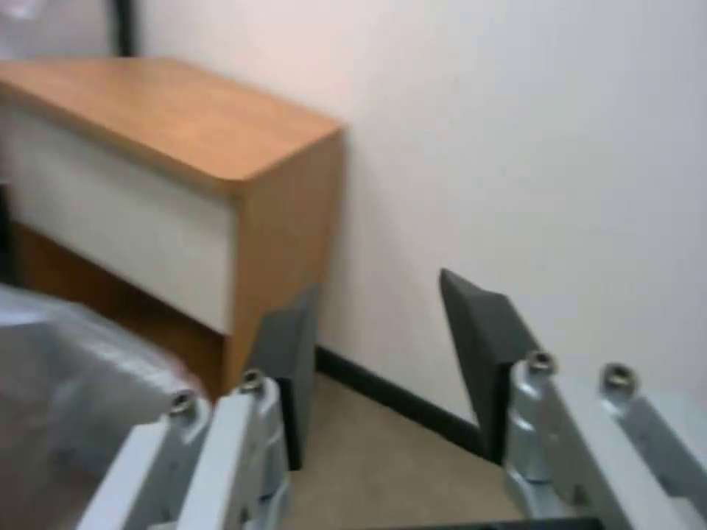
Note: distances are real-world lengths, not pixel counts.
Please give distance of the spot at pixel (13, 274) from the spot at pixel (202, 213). 43.1 cm or so.
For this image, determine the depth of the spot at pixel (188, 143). It's 40.9 cm away.
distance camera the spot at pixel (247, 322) I'd say 47.2 cm.
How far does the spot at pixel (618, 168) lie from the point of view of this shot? Somewhere near 54.0 cm.
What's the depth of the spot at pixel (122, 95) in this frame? It's roughly 48.1 cm from the lens.
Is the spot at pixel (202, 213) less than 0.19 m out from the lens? Nope.
